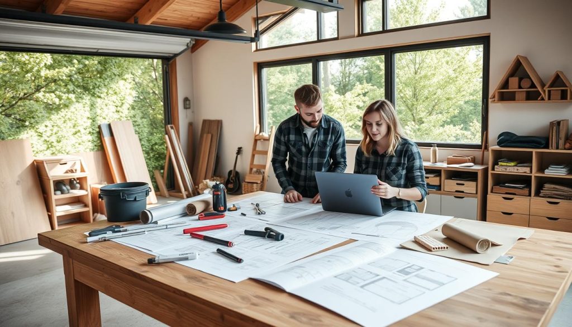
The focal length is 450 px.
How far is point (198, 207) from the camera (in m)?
2.588
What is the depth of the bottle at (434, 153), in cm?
521.9
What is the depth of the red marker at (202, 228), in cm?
221.7
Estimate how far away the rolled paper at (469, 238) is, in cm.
177.0
